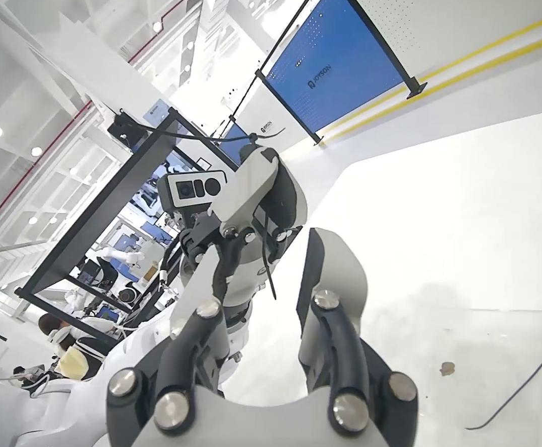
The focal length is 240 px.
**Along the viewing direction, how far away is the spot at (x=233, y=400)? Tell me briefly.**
Maybe 382 millimeters.

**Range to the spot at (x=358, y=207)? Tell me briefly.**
Looks like 480 millimeters.

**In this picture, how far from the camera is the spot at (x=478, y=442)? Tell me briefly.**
About 154 millimeters.

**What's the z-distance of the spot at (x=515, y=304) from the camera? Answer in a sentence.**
It's roughly 193 millimeters from the lens.

